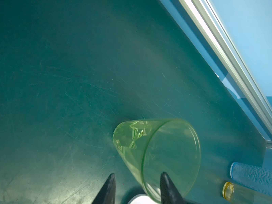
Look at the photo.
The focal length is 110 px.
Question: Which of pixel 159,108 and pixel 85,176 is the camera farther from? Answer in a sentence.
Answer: Pixel 159,108 is further.

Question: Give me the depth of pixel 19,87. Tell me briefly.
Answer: Somewhere near 17.0 cm.

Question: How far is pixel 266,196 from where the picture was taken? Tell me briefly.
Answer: Somewhere near 31.2 cm.

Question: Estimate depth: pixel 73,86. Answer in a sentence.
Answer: Its depth is about 20.0 cm.

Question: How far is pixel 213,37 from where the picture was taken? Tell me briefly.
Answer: Looks like 27.5 cm.

